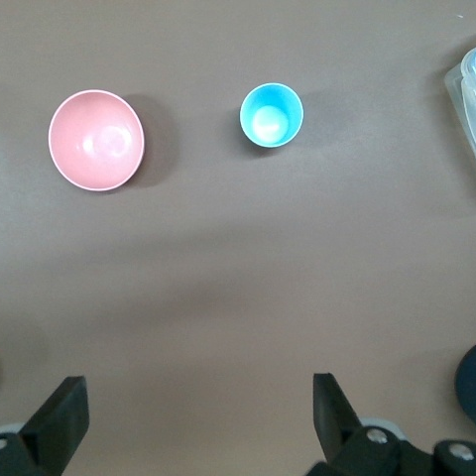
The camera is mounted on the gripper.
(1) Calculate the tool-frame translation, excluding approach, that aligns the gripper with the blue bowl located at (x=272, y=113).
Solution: The gripper should go 7.7 cm to the right and 19.2 cm up.
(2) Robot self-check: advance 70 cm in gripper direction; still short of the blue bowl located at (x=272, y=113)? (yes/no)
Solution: no
